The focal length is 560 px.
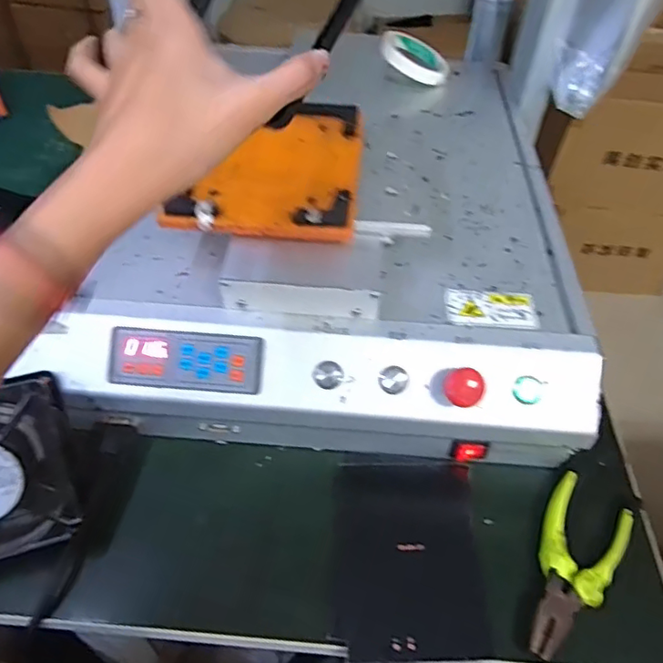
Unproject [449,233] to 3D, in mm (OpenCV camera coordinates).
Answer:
(108, -90, 513)

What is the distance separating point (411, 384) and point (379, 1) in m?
2.025

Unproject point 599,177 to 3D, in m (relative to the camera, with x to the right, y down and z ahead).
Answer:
(0.753, -0.433, 1.570)

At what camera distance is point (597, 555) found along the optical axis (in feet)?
1.382

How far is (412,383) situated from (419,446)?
7.8 cm

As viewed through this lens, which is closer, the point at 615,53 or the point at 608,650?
the point at 608,650

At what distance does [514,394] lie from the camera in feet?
1.369

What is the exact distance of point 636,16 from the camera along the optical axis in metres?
0.564

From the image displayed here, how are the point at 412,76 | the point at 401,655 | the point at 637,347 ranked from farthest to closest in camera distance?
the point at 637,347
the point at 412,76
the point at 401,655

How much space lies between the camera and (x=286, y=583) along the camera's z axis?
41.0 centimetres

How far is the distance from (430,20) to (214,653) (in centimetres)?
209.1

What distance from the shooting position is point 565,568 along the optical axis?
405 millimetres

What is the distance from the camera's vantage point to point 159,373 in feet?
1.394

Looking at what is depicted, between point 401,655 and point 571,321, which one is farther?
point 571,321

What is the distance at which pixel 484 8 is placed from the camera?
757 millimetres

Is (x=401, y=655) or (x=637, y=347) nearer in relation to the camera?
(x=401, y=655)

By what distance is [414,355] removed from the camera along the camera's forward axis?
1.383 feet

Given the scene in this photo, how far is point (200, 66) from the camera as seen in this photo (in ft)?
0.858

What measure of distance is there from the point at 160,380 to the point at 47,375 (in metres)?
0.085

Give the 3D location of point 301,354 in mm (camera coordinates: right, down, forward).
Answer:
(-22, 18, 422)

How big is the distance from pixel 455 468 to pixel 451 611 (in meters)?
0.118

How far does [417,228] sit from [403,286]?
0.161 ft

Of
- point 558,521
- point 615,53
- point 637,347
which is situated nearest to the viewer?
point 558,521
